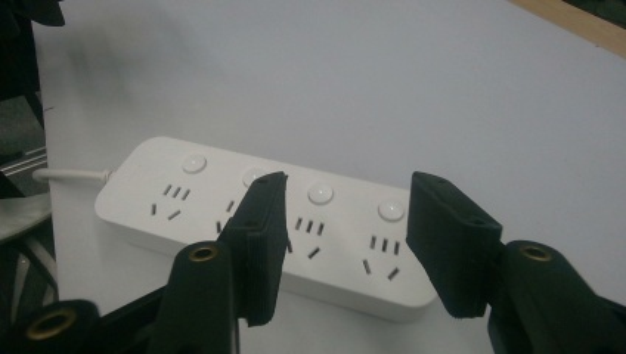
Of the spot at (622,236) and the spot at (530,42), is the latter farther from the camera? Return a boolean.
true
Can you tell how much farther the camera is from the spot at (74,188) than from the spot at (234,306)? Round it.
My estimate is 0.18 metres.
Next: depth of the spot at (95,121) minus depth of the spot at (477,229). Round it.
Something like 0.21 metres.
Let me check the distance from the spot at (95,121) to the spot at (477,229). Round it.
Somewhere around 0.31 metres.
Distance of the spot at (448,223) from the lens? Round it.
0.08 metres from the camera.
Q: distance between the spot at (448,223) and the spot at (530,42)? Round it.
My estimate is 0.37 metres.
How far is the spot at (234,306) from the spot at (74,188)? Round it.
About 0.24 metres, straight-line.
